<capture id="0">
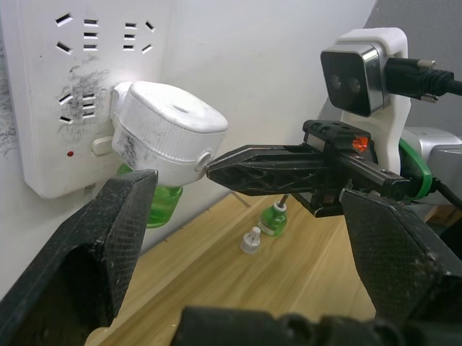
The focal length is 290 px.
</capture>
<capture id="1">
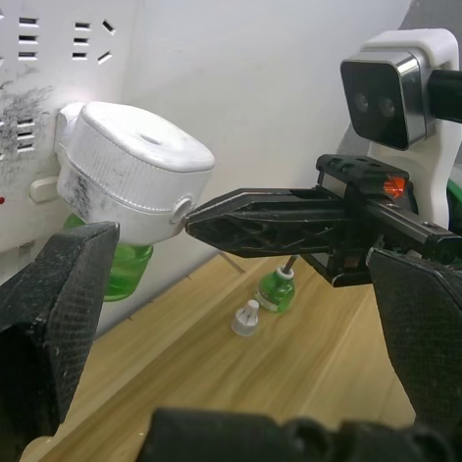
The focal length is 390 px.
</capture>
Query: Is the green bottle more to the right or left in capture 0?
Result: left
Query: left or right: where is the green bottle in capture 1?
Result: left
